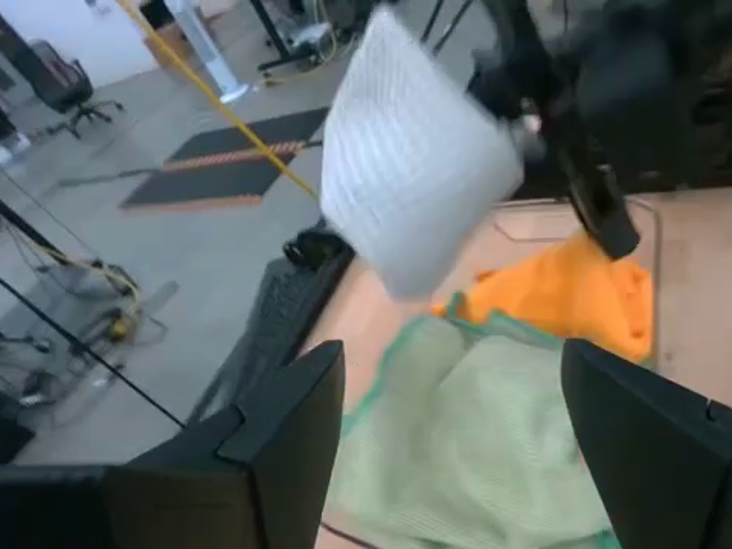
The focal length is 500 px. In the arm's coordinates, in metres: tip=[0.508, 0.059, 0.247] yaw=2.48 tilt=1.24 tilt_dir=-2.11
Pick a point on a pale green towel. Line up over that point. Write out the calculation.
Pale green towel: pixel (476, 435)
Spot straight below the gripper: below the picture
Error right in the picture ≈ -0.026 m
Error up in the picture ≈ 0.076 m
Picture right, in the arm's axes = (cos(yaw), sin(yaw)) = (cos(2.48), sin(2.48)) = (-0.789, 0.614)
Picture up, in the arm's axes = (-sin(yaw), cos(yaw)) = (-0.614, -0.789)
Move = error right · picture right + error up · picture up = -0.026 · (-0.789, 0.614) + 0.076 · (-0.614, -0.789) = (-0.026, -0.076) m
Goal = tip + move = (0.508, 0.059) + (-0.026, -0.076) = (0.482, -0.017) m
Length of the move = √((-0.026)² + (-0.076)²) = 0.080 m
Lined up already (within 0.02 m)? 0.080 ≥ 0.02, so no
